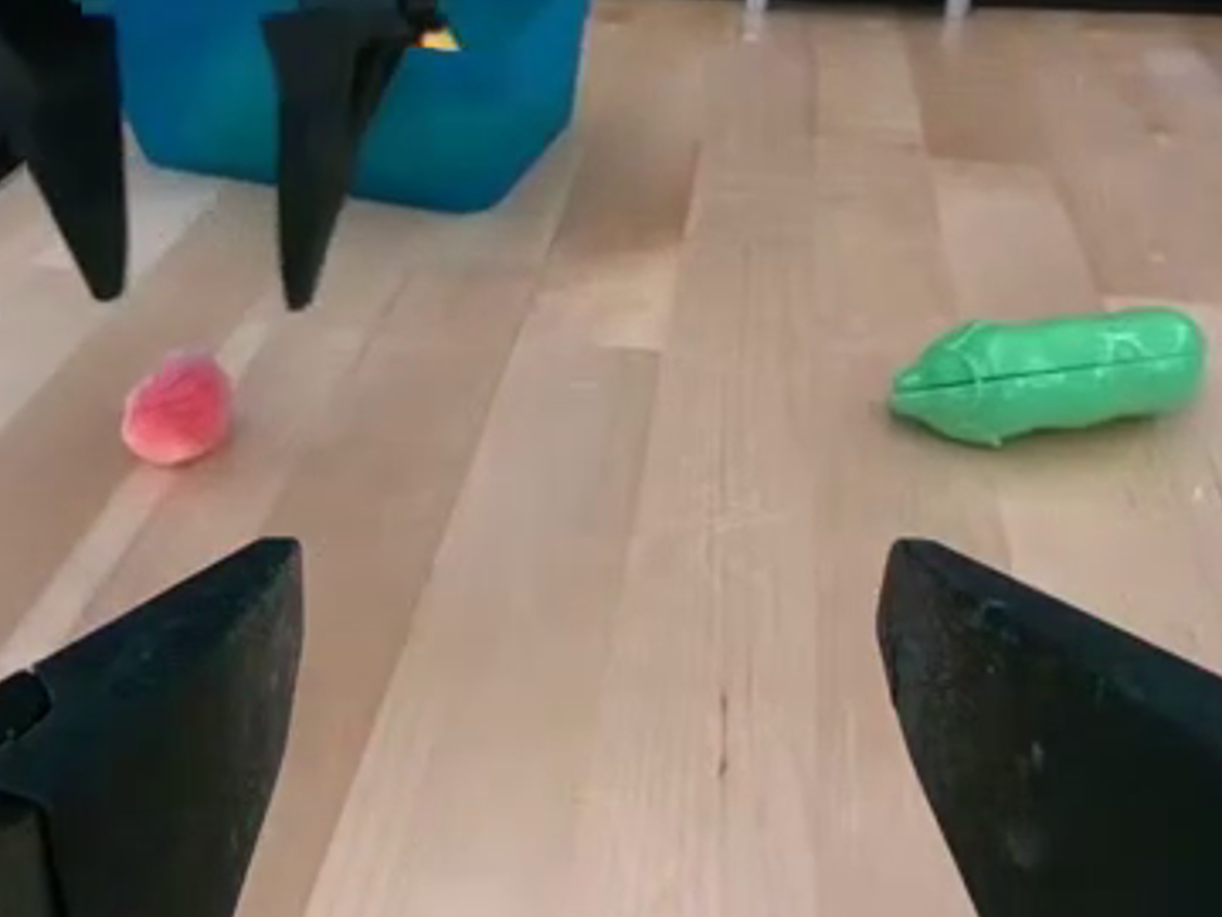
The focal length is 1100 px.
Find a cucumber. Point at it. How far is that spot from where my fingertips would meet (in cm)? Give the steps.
Where the fingertips would meet: at (600, 591), depth ≈ 11.0 cm
Cucumber: at (1006, 382), depth ≈ 29.3 cm
Forward = object depth - fingertip depth = 29.3 - 11.0 = 18.3 cm
Right of the fingertips ≈ 12.5 cm
Down from the fingertips ≈ -2.3 cm
Distance = sqrt(forward^2 + right^2 + down^2) = sqrt(18.3^2 + 12.5^2 + (-2.3)^2) = 22.3 cm
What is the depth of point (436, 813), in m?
0.218
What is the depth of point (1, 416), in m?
0.329
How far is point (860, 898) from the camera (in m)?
0.202
